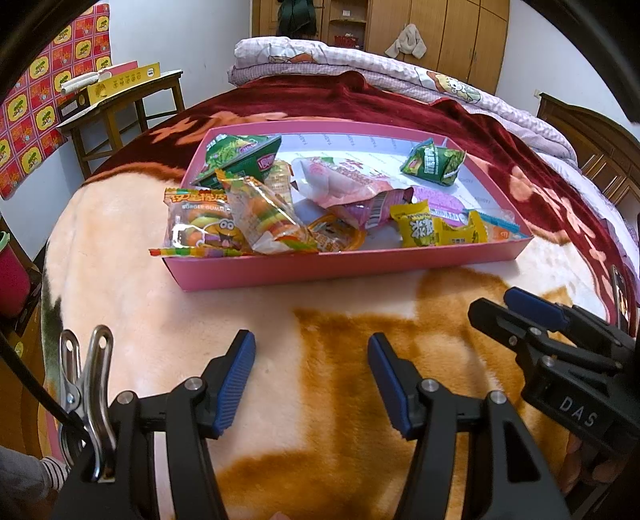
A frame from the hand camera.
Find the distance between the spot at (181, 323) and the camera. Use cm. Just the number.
12.5
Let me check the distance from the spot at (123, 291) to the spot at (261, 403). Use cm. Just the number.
12.2
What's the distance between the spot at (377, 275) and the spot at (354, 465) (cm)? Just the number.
11.1
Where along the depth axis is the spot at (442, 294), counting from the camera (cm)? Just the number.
14.6
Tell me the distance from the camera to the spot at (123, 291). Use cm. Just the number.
13.5
